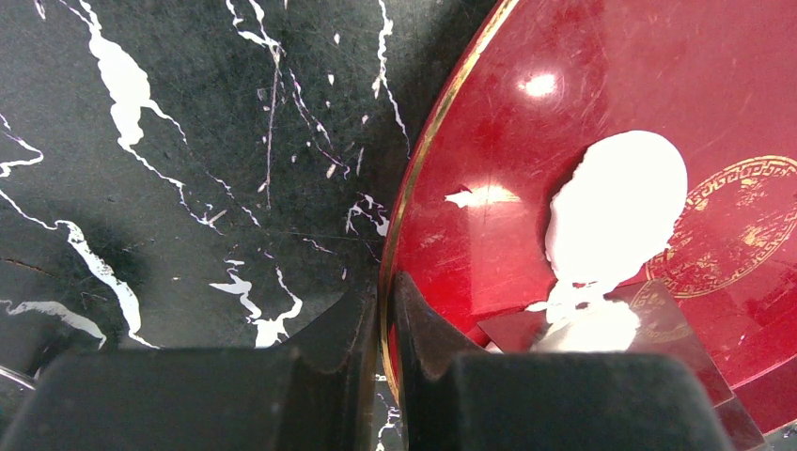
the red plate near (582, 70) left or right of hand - Right
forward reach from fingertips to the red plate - 0.030 meters
